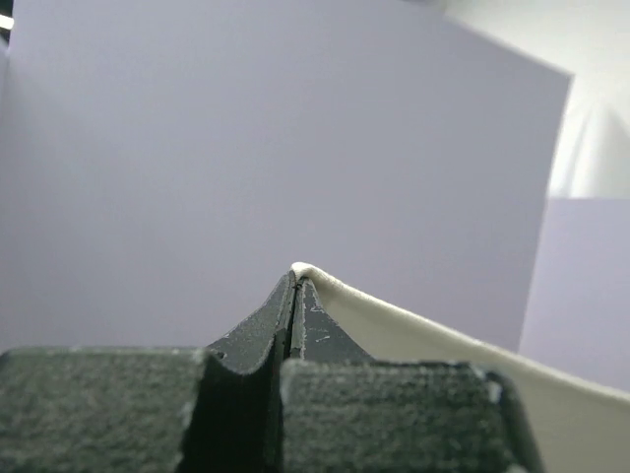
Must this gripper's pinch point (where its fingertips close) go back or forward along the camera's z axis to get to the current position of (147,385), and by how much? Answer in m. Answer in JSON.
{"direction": "back", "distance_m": 0.117}

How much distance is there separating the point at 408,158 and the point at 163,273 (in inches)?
22.68

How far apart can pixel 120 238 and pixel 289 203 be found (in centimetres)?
32.7

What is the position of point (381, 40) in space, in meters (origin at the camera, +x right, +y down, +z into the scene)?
(0.148, -0.432, 0.835)

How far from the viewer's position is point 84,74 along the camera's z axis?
0.66 meters

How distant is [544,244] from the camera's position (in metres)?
1.01

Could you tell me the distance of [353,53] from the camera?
817 millimetres

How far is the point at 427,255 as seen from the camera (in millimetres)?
909

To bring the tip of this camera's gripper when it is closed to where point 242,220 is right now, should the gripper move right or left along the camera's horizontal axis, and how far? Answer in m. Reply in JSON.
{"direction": "left", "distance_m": 0.135}

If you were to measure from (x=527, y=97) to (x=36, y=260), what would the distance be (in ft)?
3.75

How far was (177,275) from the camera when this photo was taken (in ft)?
2.42

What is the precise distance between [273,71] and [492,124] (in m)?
0.55

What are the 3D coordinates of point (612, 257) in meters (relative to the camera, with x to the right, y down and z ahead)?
(0.670, 0.042, 0.853)

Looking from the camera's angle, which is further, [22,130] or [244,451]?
[22,130]

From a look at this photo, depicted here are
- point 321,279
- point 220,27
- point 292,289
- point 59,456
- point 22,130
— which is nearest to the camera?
point 59,456

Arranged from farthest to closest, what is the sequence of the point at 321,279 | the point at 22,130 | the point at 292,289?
1. the point at 22,130
2. the point at 321,279
3. the point at 292,289

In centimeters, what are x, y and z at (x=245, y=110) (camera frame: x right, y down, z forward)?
(-13.3, -25.1, 75.4)

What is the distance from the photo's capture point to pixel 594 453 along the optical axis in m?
0.23

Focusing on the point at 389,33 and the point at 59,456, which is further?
the point at 389,33

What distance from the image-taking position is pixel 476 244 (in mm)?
953

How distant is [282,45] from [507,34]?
1.43 meters

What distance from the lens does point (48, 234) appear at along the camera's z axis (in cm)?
66.6

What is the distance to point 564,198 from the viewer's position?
0.99 meters

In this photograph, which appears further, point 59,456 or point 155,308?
point 155,308

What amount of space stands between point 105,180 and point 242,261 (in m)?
0.29

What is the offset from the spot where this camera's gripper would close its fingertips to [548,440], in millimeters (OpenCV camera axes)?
(148, 104, 81)

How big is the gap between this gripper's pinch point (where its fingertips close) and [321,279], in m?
0.03
